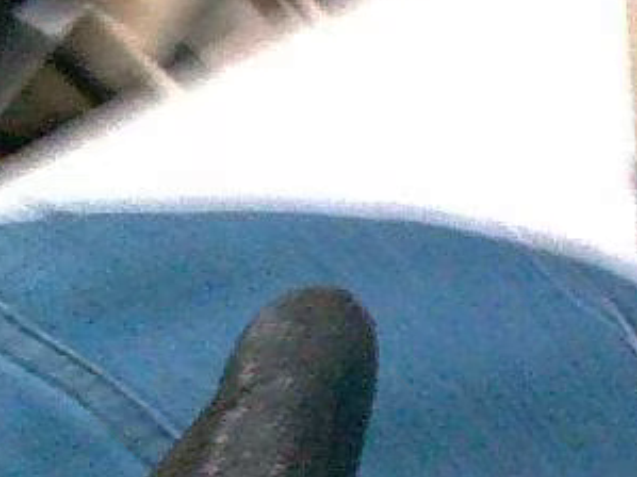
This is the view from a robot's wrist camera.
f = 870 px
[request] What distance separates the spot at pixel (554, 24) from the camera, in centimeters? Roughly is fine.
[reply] Roughly 42 cm.
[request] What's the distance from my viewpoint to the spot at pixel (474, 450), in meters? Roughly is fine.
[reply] Around 0.17 m.
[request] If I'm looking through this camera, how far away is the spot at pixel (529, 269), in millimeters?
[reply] Somewhere near 210 mm.
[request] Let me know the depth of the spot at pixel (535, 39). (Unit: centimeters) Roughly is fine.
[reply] Somewhere near 42 cm.
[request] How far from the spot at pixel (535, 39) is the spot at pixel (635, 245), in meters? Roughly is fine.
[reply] Just about 0.17 m.
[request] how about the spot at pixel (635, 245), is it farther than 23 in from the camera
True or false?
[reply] false
